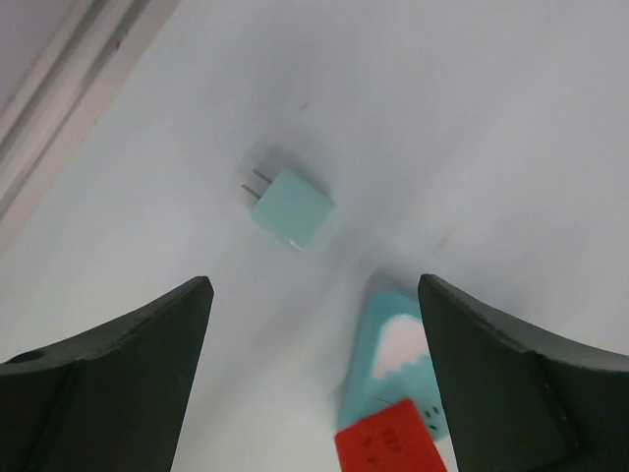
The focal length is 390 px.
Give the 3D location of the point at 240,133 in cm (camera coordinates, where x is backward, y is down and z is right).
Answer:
(-26.2, -7.2, -5.3)

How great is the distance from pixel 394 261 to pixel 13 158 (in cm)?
27.1

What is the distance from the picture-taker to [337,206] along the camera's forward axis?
0.905 ft

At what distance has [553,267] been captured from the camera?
294 mm

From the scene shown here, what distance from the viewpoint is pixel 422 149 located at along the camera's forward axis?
27.3cm

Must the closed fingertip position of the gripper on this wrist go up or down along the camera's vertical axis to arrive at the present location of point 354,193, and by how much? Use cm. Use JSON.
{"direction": "up", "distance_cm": 5.0}

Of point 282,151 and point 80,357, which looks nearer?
point 80,357

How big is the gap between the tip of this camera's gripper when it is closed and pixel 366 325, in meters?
0.132

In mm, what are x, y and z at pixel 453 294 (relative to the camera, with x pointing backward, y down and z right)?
(-117, 17, 42)

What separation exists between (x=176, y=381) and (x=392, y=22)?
0.256 m

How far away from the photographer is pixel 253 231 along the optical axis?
0.274m

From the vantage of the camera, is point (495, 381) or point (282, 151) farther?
point (282, 151)

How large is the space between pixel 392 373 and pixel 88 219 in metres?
0.233

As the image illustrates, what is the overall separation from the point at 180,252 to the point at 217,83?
0.119 m

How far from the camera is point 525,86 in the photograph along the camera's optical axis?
27.1 cm

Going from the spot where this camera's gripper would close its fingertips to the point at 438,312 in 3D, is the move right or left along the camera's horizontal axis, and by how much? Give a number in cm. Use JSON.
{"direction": "right", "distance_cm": 4.2}

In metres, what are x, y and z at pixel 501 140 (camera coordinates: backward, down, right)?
(-0.276, -0.071, 0.133)

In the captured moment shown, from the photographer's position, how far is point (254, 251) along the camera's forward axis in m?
0.277

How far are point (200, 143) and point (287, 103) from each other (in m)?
0.065

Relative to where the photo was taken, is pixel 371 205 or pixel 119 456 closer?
pixel 119 456

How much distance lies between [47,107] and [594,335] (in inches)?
17.17

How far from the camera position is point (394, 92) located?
0.872ft

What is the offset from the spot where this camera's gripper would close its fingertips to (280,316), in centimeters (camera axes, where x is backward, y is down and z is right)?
(-13.6, 4.0, -2.6)

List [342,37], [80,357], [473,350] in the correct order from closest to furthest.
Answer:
[80,357] < [473,350] < [342,37]

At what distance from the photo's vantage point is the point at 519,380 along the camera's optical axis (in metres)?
0.076

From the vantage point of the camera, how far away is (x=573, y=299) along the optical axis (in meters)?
0.299

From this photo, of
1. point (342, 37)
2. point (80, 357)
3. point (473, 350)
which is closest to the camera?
point (80, 357)
